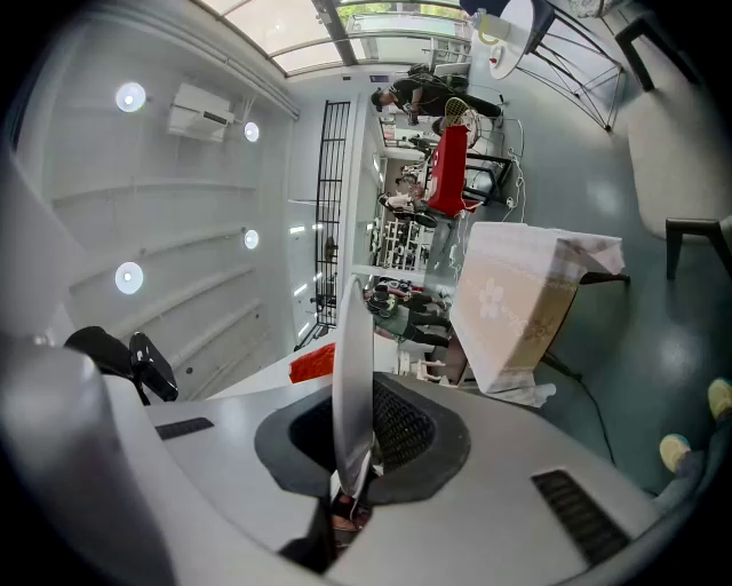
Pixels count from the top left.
draped table position in the image: (520, 302)
